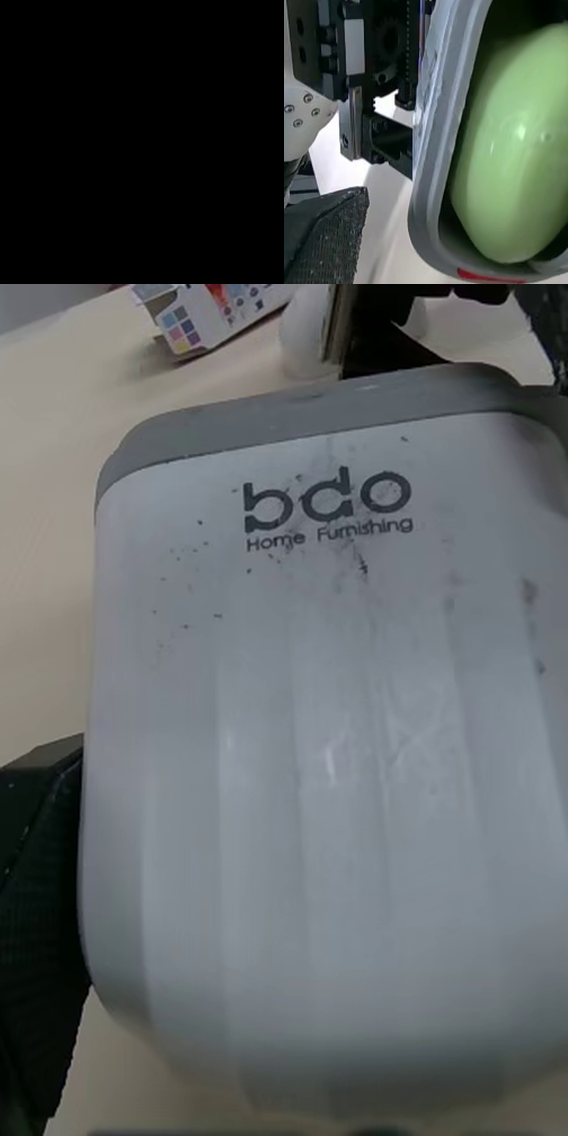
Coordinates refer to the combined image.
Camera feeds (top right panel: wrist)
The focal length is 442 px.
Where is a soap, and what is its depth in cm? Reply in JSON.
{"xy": [532, 140], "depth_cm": 7.0}
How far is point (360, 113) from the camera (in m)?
0.172
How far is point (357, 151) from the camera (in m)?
0.180
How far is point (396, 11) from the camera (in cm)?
16.6
